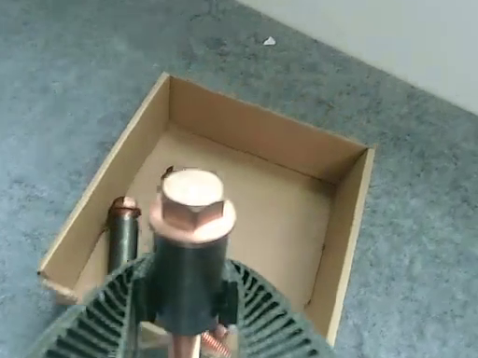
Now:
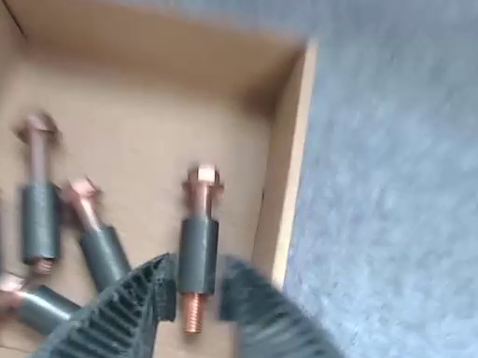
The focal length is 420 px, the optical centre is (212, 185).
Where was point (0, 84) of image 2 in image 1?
[153, 146]
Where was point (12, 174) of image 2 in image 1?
[149, 207]
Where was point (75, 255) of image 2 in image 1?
hidden
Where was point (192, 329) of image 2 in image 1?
hidden
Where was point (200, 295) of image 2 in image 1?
hidden
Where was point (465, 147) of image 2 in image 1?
[475, 239]
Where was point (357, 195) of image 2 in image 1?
[392, 261]
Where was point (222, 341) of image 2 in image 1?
hidden
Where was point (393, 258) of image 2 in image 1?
[418, 312]
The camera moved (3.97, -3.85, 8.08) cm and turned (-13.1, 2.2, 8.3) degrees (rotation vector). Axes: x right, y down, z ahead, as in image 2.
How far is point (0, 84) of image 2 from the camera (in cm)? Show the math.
Same point in image 1: (153, 146)
Lens distortion: small
Corrected for the turn = (153, 146) rotated by (13.1, -2.2, -8.3) degrees = (121, 56)
Parallax in x = 121 − 0 = 121 px
Pixels from centre = 121 − 212 = -91 px
Depth = (focal length × move right − pixels from centre × move ahead) ÷ parallax = (420 × 3.97 − (-91) × 8.08) ÷ 121 = (1667.4 − (-735.28)) ÷ 121 = 2402.68 ÷ 121 = 19.9 cm
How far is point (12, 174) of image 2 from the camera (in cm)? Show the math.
Same point in image 1: (149, 207)
Lens distortion: small
Corrected for the turn = (149, 207) rotated by (13.1, -2.2, -8.3) degrees = (128, 121)
Parallax in x = 128 − 12 = 116 px
Pixels from centre = 128 − 212 = -84 px
Depth = (focal length × move right − pixels from centre × move ahead) ÷ parallax = (420 × 3.97 − (-84) × 8.08) ÷ 116 = (1667.4 − (-678.72)) ÷ 116 = 2346.12 ÷ 116 = 20.2 cm
